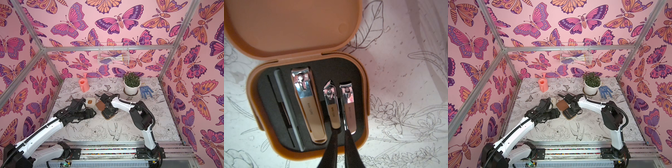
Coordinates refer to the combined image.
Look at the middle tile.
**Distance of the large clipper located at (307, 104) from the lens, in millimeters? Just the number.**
92

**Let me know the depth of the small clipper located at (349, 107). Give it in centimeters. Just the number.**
9.6

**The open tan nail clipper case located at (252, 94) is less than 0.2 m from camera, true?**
yes

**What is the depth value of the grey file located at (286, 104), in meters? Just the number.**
0.095

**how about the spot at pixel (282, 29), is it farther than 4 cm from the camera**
yes

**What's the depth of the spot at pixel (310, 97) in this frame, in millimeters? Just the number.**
90

